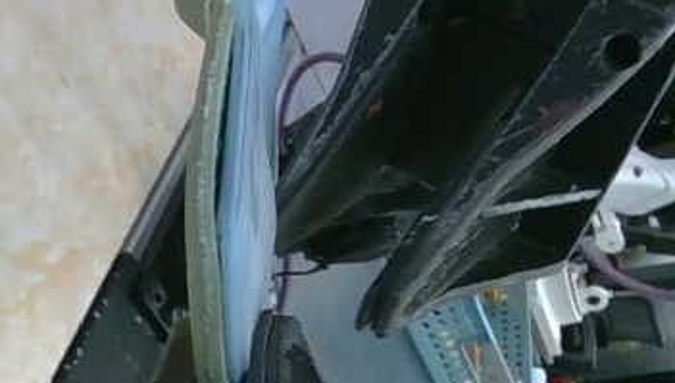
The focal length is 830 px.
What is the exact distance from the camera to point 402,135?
0.233 metres

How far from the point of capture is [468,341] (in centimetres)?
84.0

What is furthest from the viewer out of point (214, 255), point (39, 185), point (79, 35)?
point (79, 35)

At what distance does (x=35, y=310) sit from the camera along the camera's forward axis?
37.0 cm

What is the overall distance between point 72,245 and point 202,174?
0.318m

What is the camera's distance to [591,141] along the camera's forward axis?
225 mm

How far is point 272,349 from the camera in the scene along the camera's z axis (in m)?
0.121

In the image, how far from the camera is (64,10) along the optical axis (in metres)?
0.451

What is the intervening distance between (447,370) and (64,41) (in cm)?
57.2

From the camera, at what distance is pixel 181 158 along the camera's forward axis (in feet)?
1.741

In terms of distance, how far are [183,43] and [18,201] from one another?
230 millimetres

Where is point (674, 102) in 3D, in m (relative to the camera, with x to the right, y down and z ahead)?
(0.128, -0.034, 0.337)

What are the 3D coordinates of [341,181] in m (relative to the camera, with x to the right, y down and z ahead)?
(0.000, -0.002, 0.208)

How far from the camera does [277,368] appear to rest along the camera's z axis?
4.41 inches

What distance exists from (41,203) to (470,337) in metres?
0.536

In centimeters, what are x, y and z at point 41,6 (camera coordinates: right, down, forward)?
(-15.8, -9.8, 43.1)

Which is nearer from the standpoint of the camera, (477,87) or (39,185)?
(477,87)

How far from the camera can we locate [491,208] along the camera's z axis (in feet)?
0.676

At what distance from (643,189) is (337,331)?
0.276 meters

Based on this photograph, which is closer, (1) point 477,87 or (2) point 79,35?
(1) point 477,87

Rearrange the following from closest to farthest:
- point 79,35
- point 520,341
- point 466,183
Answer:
point 466,183, point 79,35, point 520,341

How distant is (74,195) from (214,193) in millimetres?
331

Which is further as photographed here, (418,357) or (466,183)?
(418,357)
